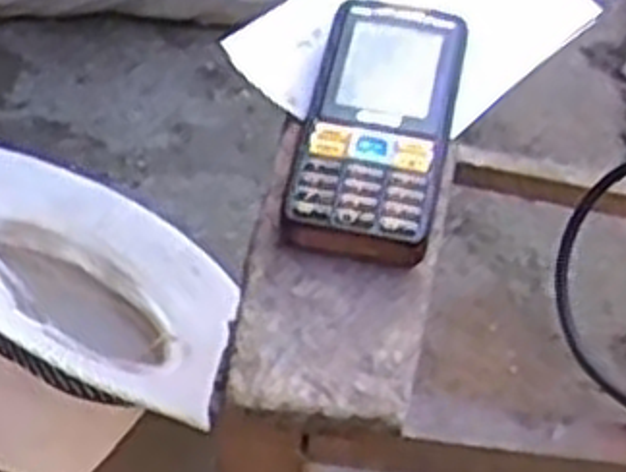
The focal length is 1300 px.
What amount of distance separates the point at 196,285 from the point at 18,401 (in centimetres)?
18.1

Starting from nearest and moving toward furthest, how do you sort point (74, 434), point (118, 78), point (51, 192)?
point (74, 434)
point (51, 192)
point (118, 78)

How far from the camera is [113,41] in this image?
1.164 metres

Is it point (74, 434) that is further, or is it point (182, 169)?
point (182, 169)

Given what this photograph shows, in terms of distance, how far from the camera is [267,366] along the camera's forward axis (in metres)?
0.480

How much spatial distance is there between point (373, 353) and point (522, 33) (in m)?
0.201

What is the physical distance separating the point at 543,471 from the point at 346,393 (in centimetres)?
8.0

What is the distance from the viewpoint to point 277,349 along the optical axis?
484 millimetres

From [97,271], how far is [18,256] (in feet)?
0.198

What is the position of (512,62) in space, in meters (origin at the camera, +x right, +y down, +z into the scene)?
(0.094, -0.082, 0.621)

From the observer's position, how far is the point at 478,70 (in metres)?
0.639

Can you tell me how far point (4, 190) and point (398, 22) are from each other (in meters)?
0.486

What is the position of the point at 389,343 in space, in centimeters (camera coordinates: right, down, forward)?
(2.8, 4.0, 48.7)

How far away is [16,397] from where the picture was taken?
33.73 inches

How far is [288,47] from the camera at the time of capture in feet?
1.859

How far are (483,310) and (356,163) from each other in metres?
0.498

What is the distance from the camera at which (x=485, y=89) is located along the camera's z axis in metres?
0.638

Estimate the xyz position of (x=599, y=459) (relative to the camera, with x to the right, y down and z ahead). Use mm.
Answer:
(104, 81, 477)

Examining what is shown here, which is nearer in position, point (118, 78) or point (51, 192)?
point (51, 192)

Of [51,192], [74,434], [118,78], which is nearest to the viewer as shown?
[74,434]

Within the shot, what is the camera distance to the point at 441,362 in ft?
3.257

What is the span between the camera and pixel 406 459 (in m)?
0.489
